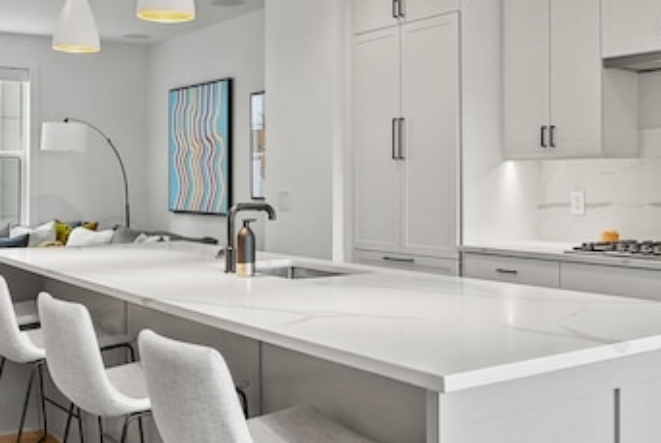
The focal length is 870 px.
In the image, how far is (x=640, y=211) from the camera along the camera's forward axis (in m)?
4.26

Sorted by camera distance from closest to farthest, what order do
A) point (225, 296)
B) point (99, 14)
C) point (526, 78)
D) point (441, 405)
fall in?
point (441, 405)
point (225, 296)
point (526, 78)
point (99, 14)

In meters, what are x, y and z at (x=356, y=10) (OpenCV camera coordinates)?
(0.15, -1.22, 5.01)

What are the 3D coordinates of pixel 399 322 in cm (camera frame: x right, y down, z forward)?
(16, 23, 206)

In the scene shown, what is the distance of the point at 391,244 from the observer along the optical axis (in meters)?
4.85

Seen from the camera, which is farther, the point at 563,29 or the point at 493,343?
the point at 563,29

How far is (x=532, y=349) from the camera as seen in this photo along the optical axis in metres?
1.74

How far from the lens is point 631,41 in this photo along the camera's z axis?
12.6 feet

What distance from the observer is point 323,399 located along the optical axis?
86.6 inches

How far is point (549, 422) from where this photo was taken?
5.72 ft

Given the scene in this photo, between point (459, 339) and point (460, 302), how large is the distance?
0.55 metres

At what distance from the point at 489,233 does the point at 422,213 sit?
0.37 meters

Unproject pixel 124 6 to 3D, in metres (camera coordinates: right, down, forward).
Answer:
(-1.64, -1.71, 6.86)

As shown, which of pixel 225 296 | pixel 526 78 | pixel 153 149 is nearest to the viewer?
pixel 225 296

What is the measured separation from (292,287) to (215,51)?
548 cm

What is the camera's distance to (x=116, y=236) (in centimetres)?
760

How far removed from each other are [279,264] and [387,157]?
1667 millimetres

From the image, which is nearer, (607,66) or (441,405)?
(441,405)

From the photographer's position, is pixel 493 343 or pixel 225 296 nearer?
pixel 493 343

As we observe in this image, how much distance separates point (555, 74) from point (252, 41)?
11.7 feet

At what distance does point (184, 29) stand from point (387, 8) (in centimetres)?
377

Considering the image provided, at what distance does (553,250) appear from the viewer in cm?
409

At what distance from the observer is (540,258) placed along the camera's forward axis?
403cm
